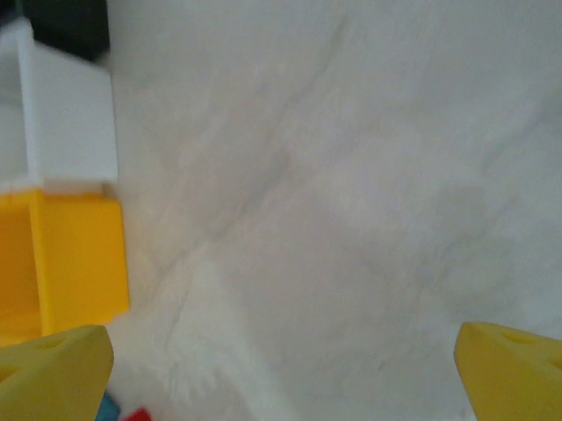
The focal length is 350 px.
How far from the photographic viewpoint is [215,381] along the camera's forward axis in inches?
10.85

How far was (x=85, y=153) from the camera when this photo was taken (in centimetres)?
28.9

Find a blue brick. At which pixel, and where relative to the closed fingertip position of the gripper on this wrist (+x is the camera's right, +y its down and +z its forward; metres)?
[108, 408], offset (-0.154, 0.143, 0.216)

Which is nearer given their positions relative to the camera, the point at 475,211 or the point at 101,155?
the point at 475,211

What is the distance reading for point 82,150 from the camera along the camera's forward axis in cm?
28.5

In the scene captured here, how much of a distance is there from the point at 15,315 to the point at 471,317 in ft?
1.201

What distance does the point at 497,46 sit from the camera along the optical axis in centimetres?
18.5

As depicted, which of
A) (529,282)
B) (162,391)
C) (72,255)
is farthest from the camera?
(162,391)

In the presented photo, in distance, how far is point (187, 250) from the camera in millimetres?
285

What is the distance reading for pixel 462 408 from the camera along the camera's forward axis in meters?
0.196

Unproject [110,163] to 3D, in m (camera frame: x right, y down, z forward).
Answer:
(-0.151, -0.044, 0.311)

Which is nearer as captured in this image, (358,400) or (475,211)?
(475,211)

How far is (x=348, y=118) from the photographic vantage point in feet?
0.731

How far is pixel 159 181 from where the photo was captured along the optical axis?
297mm

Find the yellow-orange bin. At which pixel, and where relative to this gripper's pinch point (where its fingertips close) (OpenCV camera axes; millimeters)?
(71,263), offset (-161, 5, 174)

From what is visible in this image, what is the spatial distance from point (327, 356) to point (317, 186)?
0.378 feet

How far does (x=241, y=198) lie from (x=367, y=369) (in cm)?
14.5

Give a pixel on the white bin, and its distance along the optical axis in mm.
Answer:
(66,131), 274 mm

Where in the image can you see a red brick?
(135, 414)

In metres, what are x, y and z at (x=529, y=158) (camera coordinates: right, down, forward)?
(0.133, -0.028, 0.180)

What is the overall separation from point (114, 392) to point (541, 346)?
14.37 inches

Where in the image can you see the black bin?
(61, 22)
